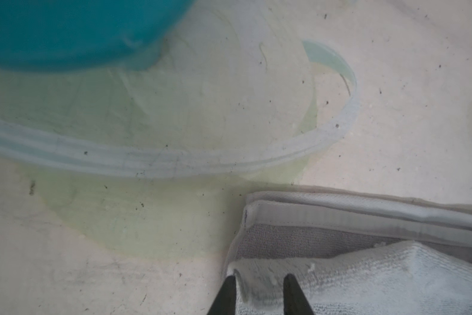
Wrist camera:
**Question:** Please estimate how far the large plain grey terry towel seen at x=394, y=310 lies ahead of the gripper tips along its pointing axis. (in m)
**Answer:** 0.040 meters.

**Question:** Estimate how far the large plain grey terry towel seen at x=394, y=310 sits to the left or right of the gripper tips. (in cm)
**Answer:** 11.3 centimeters right.

